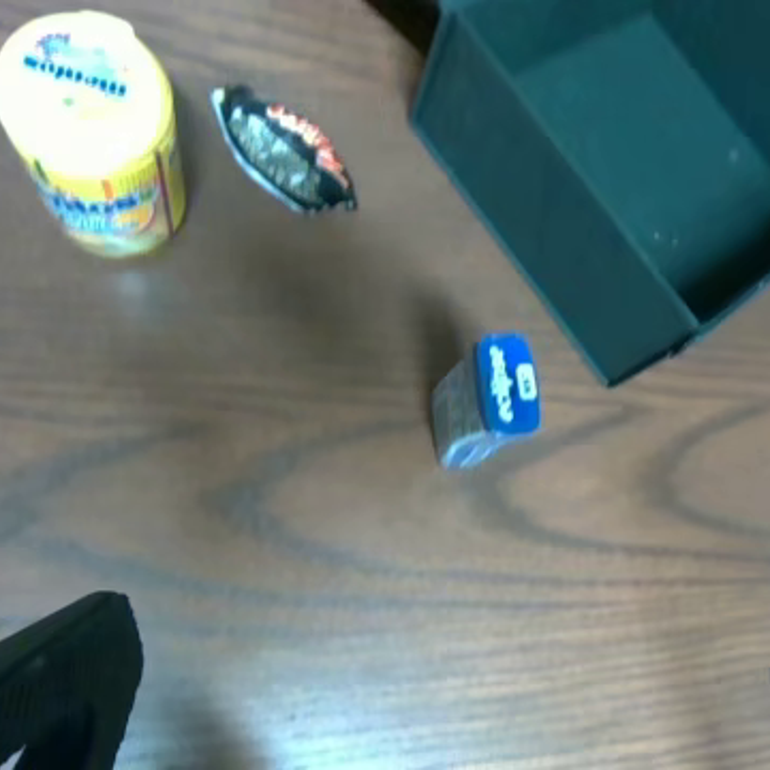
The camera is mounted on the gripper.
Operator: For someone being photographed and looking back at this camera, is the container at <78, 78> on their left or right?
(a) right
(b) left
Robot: a
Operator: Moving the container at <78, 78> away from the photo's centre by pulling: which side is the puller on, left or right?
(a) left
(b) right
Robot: a
